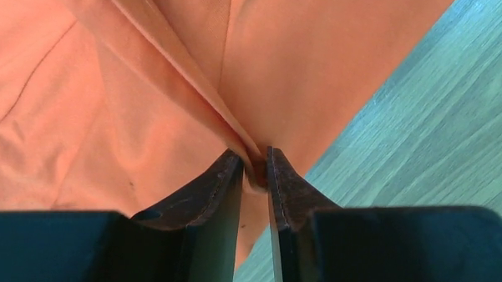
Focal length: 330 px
The along-axis distance from the fingertips to the orange cloth @ (332, 21) works out to 42 mm.
The side-to-side move that centers the gripper on the orange cloth @ (332, 21) is 35 mm to the right.
